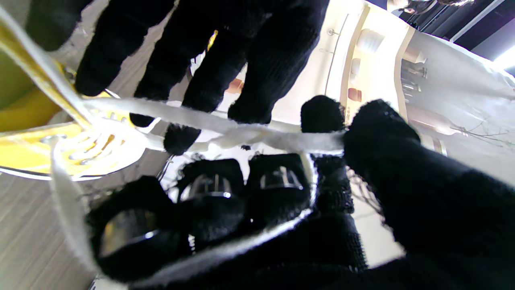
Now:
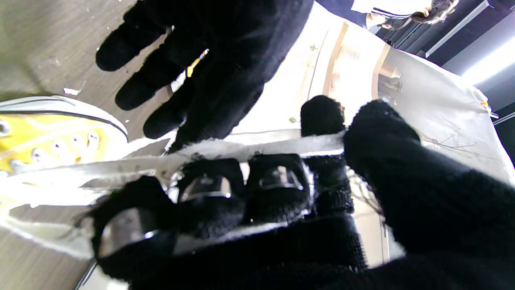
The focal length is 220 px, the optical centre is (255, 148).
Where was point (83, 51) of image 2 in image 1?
hidden
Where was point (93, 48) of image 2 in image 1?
hidden
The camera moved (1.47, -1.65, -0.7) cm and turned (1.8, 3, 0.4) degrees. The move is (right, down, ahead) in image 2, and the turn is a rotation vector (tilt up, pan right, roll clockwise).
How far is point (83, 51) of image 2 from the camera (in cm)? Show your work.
Same point in image 1: hidden, so can't triangulate
Depth by eye ≈ 20.3 cm
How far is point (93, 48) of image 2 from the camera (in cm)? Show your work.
Same point in image 1: hidden, so can't triangulate
Depth by eye ≈ 21.4 cm
